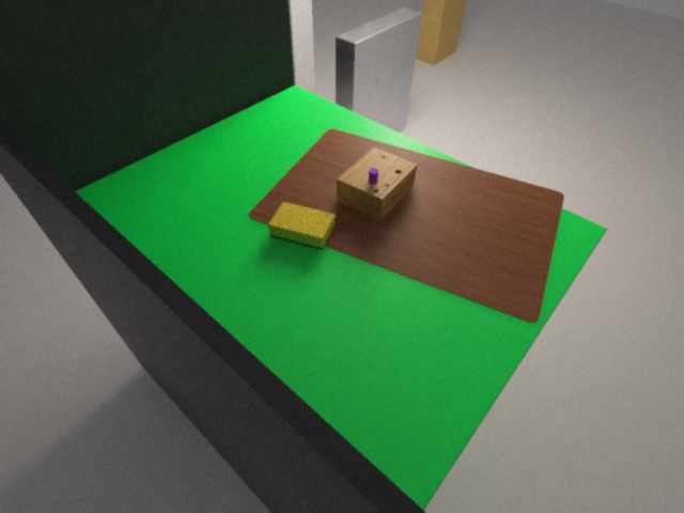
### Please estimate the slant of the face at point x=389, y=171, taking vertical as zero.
89°

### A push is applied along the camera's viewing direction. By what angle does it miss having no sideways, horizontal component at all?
42°

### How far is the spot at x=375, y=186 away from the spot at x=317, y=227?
15.1 cm

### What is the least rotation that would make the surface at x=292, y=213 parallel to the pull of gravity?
90°

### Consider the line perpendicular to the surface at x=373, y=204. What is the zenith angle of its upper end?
90°

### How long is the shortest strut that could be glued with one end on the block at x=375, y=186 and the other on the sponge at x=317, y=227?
6.7 cm

